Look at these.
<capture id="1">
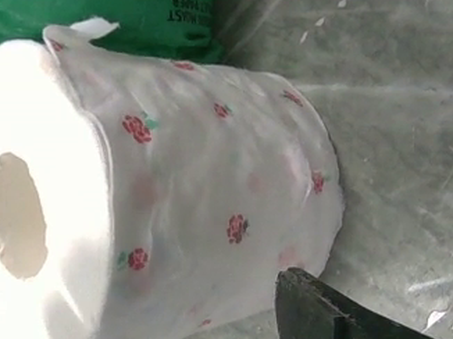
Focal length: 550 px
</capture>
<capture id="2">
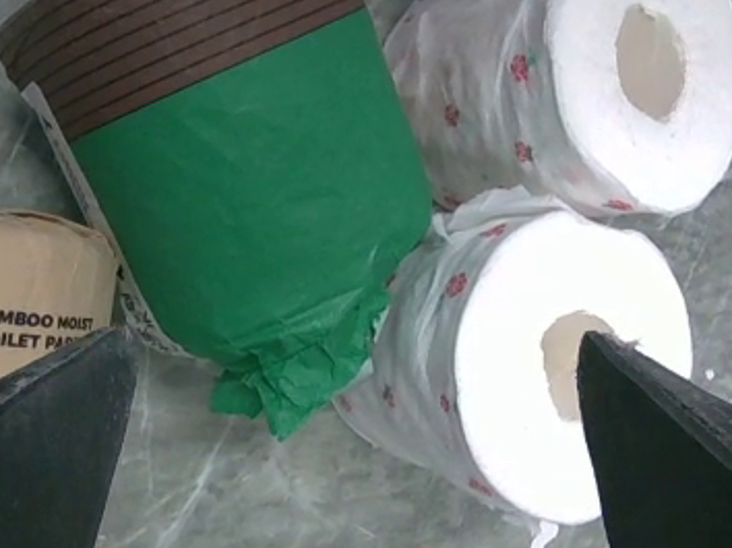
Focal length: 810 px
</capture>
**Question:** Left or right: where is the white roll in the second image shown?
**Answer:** Right

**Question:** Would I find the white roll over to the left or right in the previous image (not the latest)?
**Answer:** Left

